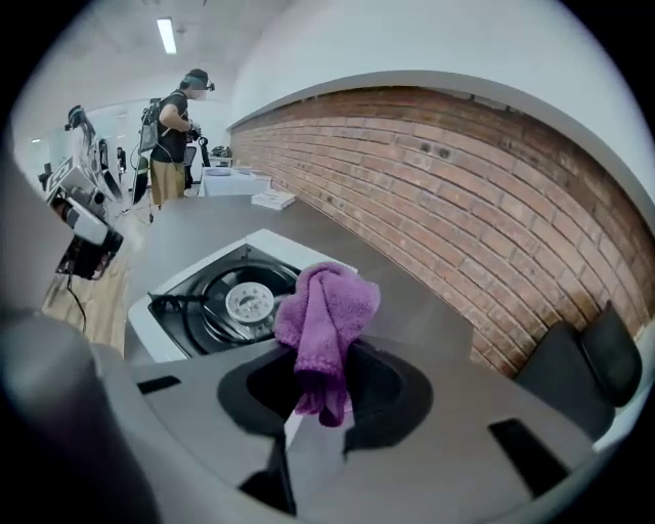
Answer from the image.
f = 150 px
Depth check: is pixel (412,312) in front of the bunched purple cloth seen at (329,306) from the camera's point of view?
No.
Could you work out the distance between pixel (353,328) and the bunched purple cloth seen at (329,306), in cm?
Roughly 2.1 centimeters.
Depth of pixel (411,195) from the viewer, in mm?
511 millimeters from the camera.
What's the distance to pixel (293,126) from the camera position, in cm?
Looks like 96.3 centimeters.
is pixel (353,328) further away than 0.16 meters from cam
No.
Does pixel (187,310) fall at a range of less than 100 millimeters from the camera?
No.
